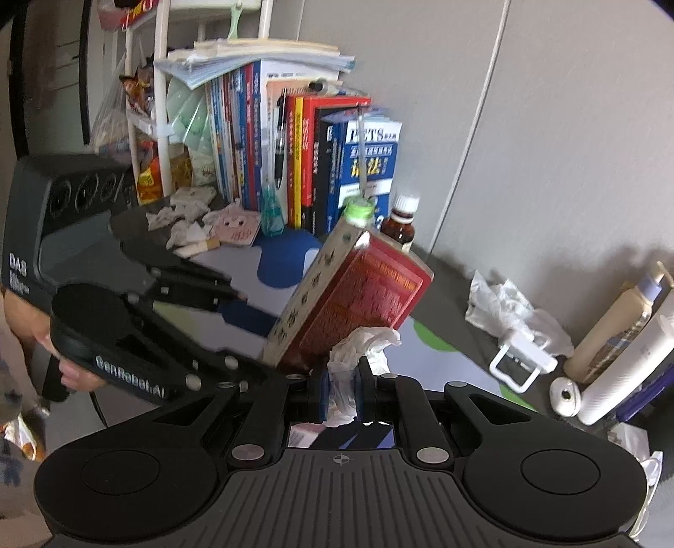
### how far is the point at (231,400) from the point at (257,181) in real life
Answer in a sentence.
The distance is about 16.0 inches.

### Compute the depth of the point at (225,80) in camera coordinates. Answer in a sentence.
I'd say 14.3 inches.

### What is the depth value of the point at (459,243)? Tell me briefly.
Around 17.8 inches.

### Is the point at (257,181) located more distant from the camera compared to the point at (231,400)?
Yes

